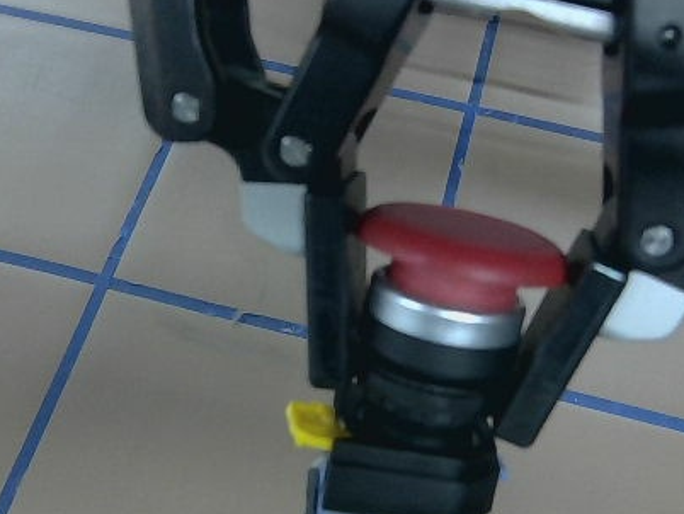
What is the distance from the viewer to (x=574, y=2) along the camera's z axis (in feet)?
0.40

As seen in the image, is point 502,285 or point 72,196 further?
point 72,196

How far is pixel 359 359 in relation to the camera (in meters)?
0.16

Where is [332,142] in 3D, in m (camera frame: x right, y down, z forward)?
(-0.002, -0.020, 0.139)

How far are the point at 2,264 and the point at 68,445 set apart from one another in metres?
0.16

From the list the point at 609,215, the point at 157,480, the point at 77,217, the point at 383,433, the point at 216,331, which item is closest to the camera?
the point at 609,215

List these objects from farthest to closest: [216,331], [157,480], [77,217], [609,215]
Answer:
[77,217] → [216,331] → [157,480] → [609,215]

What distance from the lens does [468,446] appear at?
155 mm

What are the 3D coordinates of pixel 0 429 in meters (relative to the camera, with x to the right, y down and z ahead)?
(-0.235, 0.119, 0.548)

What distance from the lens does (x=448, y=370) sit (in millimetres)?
147

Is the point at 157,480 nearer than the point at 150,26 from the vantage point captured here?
No

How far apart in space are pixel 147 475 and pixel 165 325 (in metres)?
0.11

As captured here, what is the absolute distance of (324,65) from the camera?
0.13m

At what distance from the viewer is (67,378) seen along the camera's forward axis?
0.57 m

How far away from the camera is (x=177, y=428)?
1.799 ft

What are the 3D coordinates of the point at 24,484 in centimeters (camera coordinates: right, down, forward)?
(-21.2, 15.2, 53.0)

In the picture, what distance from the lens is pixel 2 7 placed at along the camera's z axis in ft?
2.42

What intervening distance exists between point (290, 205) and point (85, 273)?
1.622ft

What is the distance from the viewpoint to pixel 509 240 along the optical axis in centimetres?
14.6

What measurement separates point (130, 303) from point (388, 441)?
46.9cm

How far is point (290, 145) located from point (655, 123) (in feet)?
0.20

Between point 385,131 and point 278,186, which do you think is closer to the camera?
point 278,186
